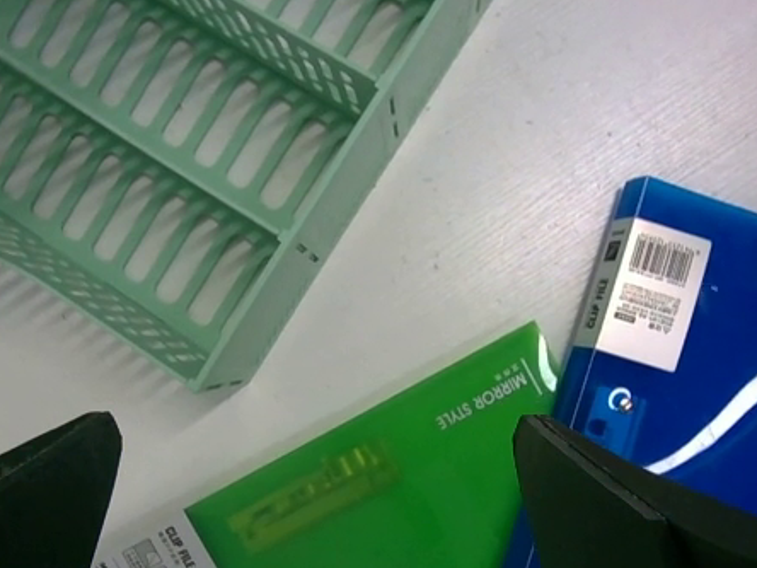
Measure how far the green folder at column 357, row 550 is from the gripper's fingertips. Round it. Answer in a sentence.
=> The gap from the gripper tips to the green folder at column 357, row 550 is around 24 centimetres.
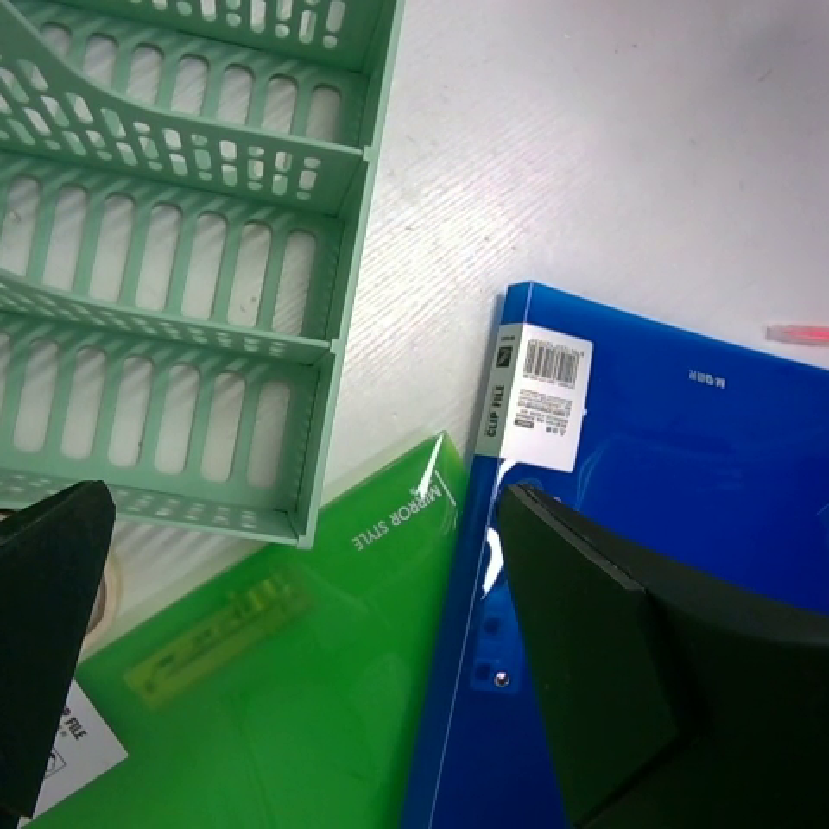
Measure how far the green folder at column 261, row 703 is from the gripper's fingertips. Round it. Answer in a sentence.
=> The gap from the gripper tips to the green folder at column 261, row 703 is around 24 centimetres.
